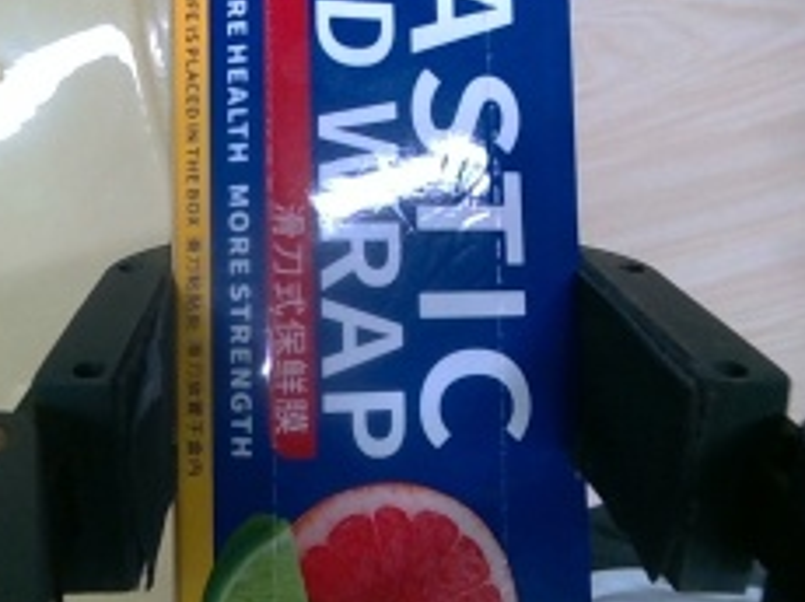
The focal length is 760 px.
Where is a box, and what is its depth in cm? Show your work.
Location: (383, 495)
Edges: (175, 257), (574, 252)
Size in the image = √((574 - 175)² + (257 - 252)²) = 399 px
True size ≈ 5.1 cm
Depth = focal length · true size / size in the image = 760 · 5.1 / 399 = 9.7 cm
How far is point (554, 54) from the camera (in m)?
0.103
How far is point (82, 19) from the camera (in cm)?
35.4
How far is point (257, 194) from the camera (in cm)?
9.2
